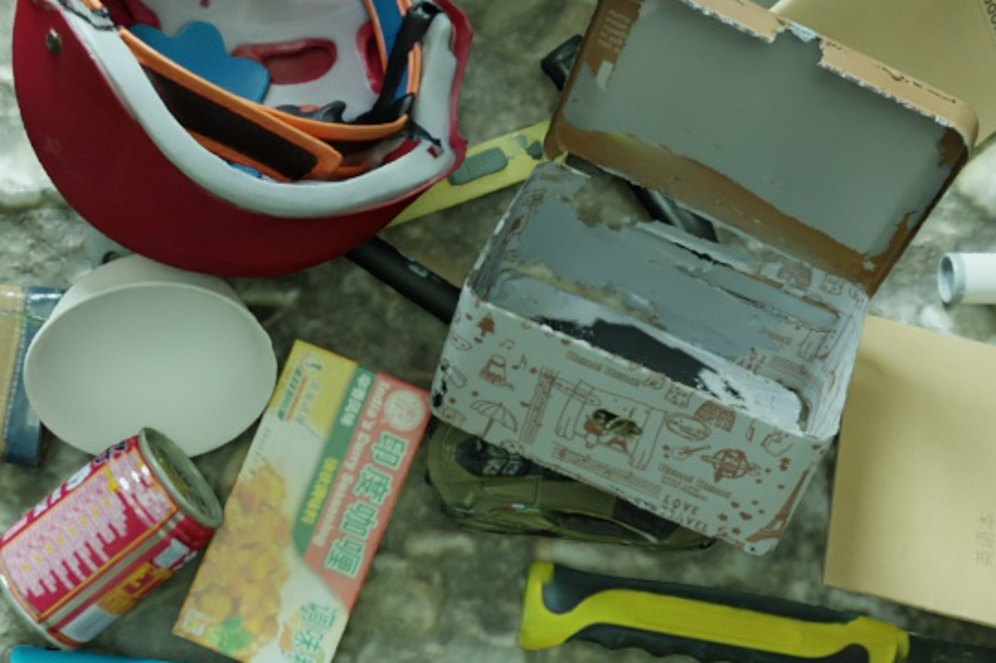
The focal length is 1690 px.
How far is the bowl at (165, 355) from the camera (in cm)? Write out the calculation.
Edges: (24, 358), (276, 358)
Actual size ≈ 12.2 cm
Size in pixels = 276 - 24 = 252 px
Distance = focal length * actual size / size in pixels = 1690 * 12.2 / 252 = 81.8 cm
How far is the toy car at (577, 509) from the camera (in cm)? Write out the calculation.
Edges: (431, 428), (710, 546)
Actual size ≈ 14.9 cm
Size in pixels = sqrt((710 - 431)^2 + (546 - 428)^2) = 303 px
Distance = focal length * actual size / size in pixels = 1690 * 14.9 / 303 = 83.1 cm
